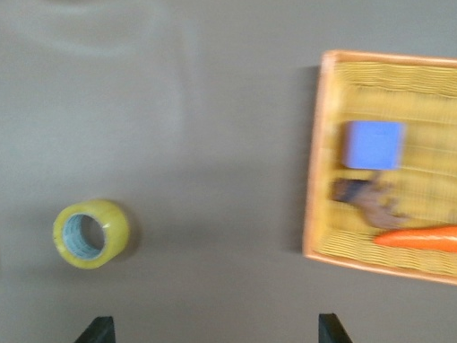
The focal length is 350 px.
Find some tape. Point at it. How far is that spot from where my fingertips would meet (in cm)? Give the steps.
Where the fingertips would meet: pixel (218, 320), depth ≈ 16.4 cm
Tape: pixel (71, 241), depth ≈ 56.2 cm
Ahead = object depth - fingertip depth = 56.2 - 16.4 = 39.8 cm
Right of the fingertips ≈ -26.7 cm
Down from the fingertips ≈ 1.9 cm
Total distance = sqrt(ahead^2 + right^2 + down^2) = sqrt(39.8^2 + (-26.7)^2 + 1.9^2) = 48.0 cm
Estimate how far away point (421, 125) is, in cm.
49.0
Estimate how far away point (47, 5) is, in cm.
55.1
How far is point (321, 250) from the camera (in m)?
0.486
